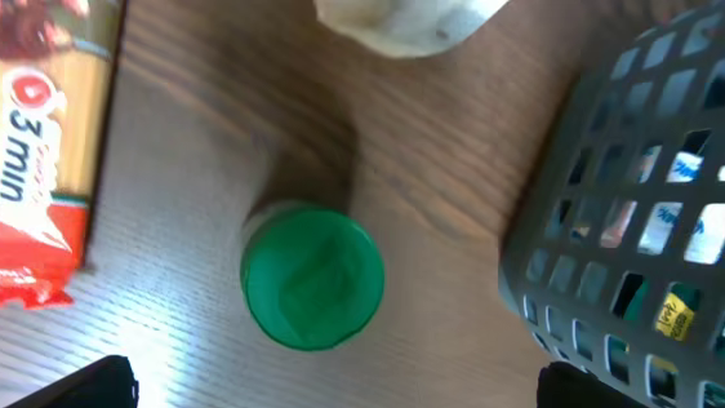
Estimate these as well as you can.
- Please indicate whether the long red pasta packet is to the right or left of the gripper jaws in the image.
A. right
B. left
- B
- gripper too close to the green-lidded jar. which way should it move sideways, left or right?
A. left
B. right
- B
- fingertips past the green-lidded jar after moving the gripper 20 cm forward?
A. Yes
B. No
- A
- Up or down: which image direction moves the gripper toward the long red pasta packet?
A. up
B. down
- A
